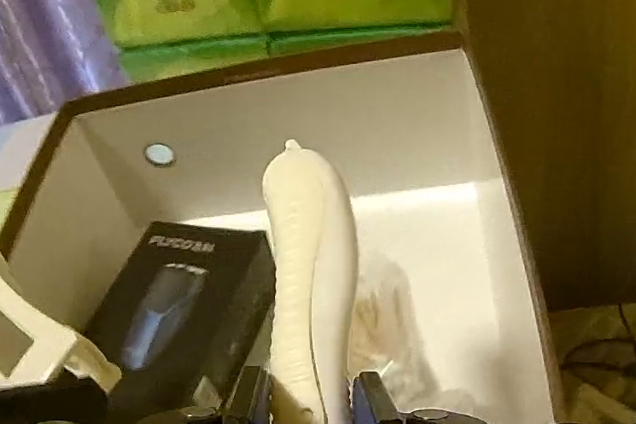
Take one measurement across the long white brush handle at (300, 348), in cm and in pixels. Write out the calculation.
Real size ≈ 1.9 cm
Edges: (269, 350), (349, 347)
Size in the image = √((349 − 269)² + (350 − 347)²) = 80 px
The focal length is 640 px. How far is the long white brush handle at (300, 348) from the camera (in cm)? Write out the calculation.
Distance = focal length × real size ÷ size in the image = 640 × 1.9 ÷ 80 = 15.2 cm
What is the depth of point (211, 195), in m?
0.430
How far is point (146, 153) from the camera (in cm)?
40.5
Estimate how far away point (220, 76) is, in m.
0.360
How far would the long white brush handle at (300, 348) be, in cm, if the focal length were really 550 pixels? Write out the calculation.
Distance = focal length × real size ÷ size in the image = 550 × 1.9 ÷ 80 = 13.1 cm
